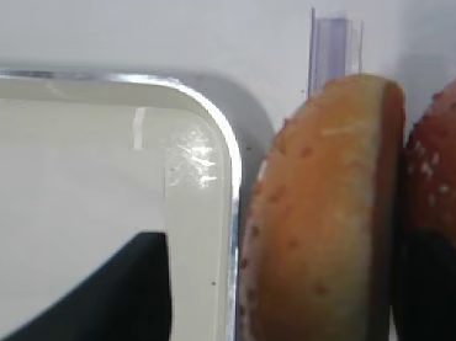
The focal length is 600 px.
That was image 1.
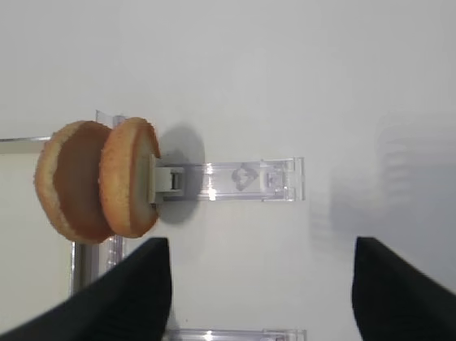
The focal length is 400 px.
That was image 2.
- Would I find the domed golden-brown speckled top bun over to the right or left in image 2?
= left
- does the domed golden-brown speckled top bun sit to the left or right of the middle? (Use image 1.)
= right
